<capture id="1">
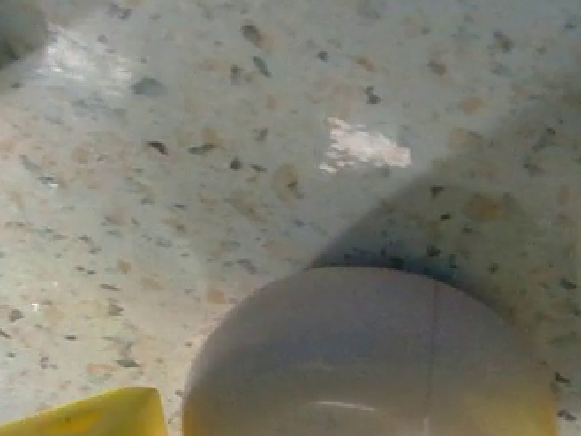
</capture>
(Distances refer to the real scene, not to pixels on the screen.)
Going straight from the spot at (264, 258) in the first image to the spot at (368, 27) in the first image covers 3.6 cm.
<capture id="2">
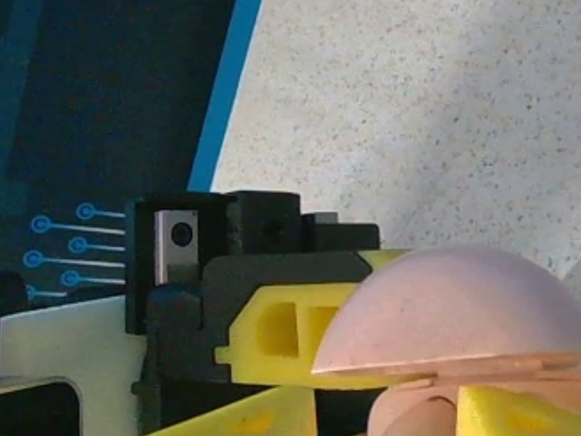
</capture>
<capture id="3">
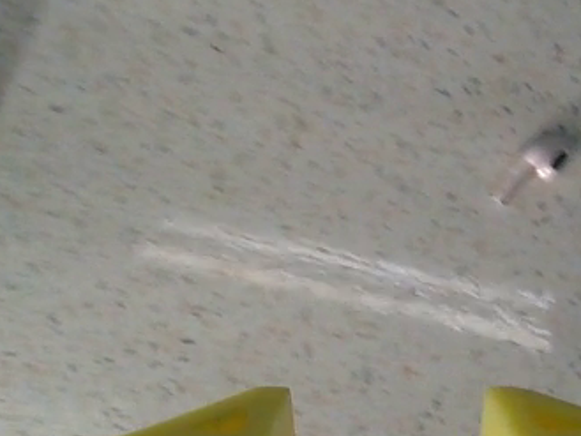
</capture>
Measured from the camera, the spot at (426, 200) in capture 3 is 24.6 cm away.
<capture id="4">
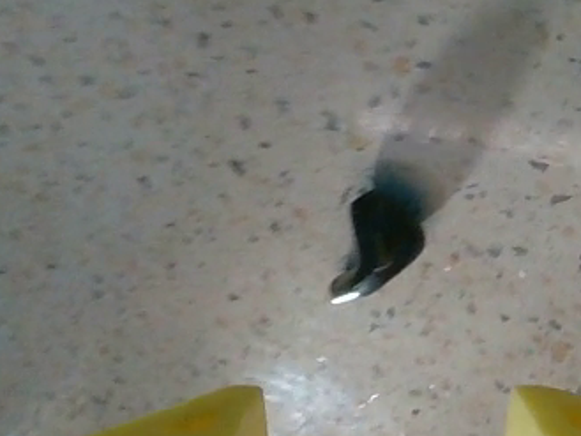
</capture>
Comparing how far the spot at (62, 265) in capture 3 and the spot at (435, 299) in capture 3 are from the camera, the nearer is the spot at (435, 299) in capture 3.
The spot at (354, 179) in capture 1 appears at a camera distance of 8.4 cm.
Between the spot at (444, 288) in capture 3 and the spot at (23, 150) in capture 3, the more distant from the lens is the spot at (23, 150) in capture 3.
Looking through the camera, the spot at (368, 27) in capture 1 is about 7.2 cm away.
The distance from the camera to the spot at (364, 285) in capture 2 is 10.4 cm.
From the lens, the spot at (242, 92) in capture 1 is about 8.0 cm away.
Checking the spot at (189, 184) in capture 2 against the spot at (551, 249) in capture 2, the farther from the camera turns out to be the spot at (189, 184) in capture 2.
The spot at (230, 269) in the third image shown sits 28.6 cm from the camera.
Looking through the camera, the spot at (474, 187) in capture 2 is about 37.1 cm away.
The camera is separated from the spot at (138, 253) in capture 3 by 30.1 cm.
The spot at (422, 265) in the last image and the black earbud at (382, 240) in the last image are 1.6 cm apart.
